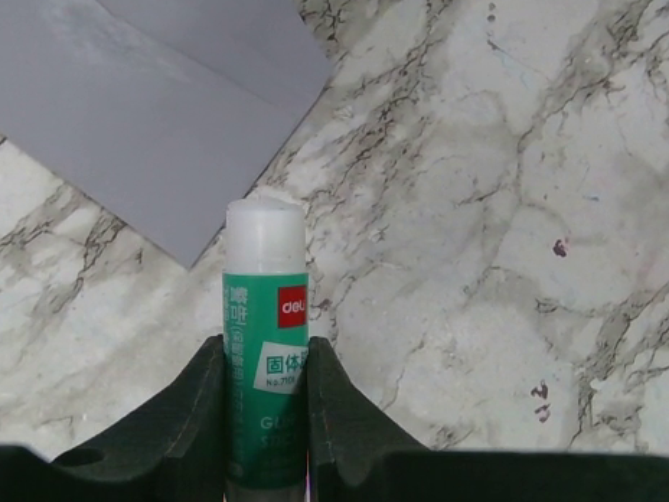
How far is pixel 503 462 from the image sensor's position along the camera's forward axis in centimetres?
3.4

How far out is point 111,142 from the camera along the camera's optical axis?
0.279 metres

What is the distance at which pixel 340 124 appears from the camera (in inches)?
12.17

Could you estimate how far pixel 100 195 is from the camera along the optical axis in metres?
0.275

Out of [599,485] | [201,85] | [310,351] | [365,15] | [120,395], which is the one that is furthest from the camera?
[365,15]

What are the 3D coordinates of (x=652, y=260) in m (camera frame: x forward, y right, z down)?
(0.335, 0.182, 0.006)

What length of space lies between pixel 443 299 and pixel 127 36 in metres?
0.215

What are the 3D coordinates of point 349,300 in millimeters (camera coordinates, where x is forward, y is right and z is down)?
(295, 7, 26)

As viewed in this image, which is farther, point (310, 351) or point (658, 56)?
point (658, 56)

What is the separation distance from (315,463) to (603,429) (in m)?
0.327

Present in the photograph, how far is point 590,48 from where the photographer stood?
349 mm

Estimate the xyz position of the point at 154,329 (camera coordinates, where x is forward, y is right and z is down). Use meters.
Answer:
(0.272, -0.089, 0.039)

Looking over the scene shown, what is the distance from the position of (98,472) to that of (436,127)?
30.6 cm

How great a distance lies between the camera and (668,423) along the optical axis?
12.62 inches

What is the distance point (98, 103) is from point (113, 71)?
0.018 metres

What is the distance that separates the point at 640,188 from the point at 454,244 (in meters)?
0.121

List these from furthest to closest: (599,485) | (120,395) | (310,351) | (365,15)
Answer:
(365,15) > (120,395) > (310,351) > (599,485)

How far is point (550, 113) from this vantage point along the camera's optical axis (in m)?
0.336

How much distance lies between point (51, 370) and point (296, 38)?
0.213 meters

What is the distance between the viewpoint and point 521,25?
0.342 m

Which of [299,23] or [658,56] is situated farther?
[658,56]

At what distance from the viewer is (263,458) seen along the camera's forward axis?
11.8 cm

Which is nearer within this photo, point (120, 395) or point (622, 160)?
point (120, 395)
